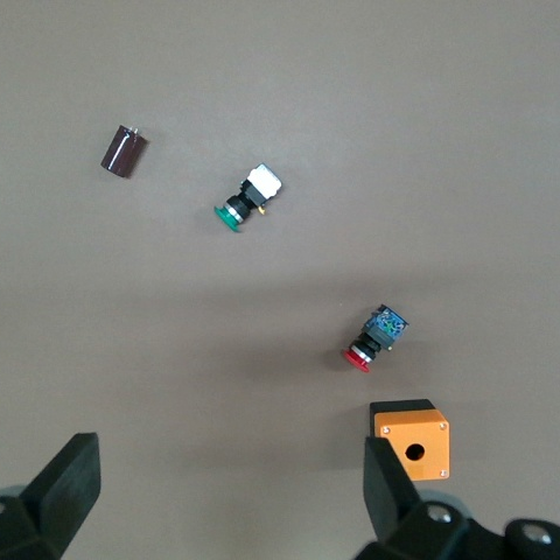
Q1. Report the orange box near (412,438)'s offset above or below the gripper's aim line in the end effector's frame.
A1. 155 mm down

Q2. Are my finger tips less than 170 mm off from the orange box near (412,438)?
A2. no

